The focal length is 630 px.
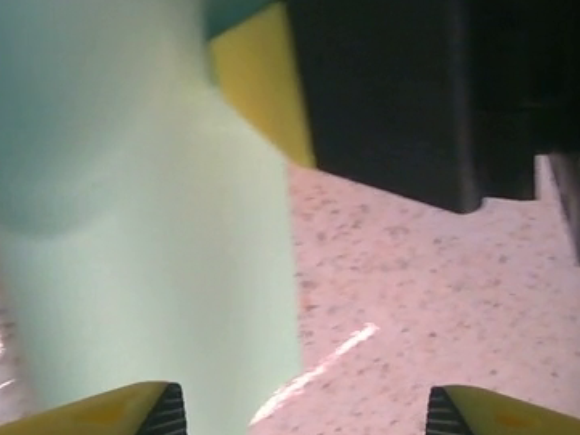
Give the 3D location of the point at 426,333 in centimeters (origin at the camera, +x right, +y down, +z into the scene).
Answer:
(5.3, 4.5, 24.7)

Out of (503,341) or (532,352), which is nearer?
(503,341)

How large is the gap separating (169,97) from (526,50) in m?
0.083

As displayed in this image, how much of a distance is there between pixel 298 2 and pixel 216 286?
8.9cm

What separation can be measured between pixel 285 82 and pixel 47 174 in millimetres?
58

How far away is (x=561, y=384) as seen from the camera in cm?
33.7

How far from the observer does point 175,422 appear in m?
0.091

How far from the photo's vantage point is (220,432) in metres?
0.195

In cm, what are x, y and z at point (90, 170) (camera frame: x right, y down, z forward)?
(-4.6, -1.1, 14.6)

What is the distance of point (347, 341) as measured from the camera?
0.721ft

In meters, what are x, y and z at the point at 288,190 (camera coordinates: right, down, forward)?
(0.000, -0.008, 0.184)

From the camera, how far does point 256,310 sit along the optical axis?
0.623 ft

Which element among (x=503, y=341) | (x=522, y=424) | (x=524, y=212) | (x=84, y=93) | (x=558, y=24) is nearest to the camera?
(x=522, y=424)

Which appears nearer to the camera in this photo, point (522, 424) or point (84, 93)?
point (522, 424)

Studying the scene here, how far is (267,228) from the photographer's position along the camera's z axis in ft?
0.601

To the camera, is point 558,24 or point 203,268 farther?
point 203,268

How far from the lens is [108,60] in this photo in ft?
0.461

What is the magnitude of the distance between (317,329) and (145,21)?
4.47 inches

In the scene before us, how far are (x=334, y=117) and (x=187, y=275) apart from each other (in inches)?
2.71

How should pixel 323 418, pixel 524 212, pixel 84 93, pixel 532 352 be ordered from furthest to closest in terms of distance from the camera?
pixel 532 352 > pixel 524 212 > pixel 323 418 > pixel 84 93

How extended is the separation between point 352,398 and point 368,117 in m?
0.139

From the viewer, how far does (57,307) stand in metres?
0.151

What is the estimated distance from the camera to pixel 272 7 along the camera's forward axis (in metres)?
0.119
